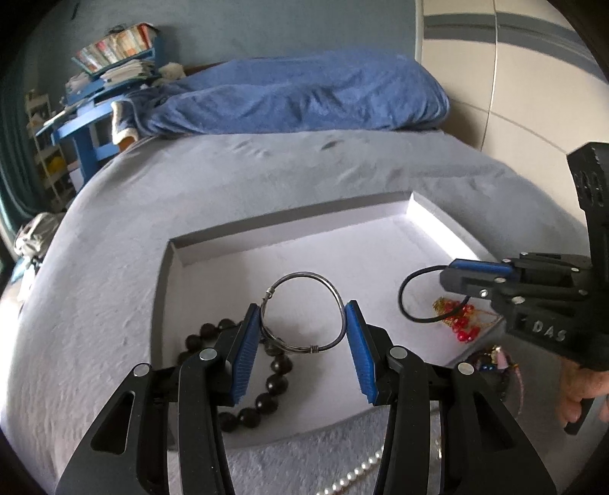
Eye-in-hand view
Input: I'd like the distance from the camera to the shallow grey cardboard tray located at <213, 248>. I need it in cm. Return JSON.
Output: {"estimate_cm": 22.5}
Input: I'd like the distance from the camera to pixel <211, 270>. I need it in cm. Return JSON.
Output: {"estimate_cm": 21.8}
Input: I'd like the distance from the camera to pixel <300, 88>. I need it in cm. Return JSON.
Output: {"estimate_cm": 72.3}
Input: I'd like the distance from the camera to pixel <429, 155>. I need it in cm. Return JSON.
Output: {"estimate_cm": 53.7}
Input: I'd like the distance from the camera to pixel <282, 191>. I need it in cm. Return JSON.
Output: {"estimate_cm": 35.0}
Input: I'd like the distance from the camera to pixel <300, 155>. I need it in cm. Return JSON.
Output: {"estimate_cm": 47.0}
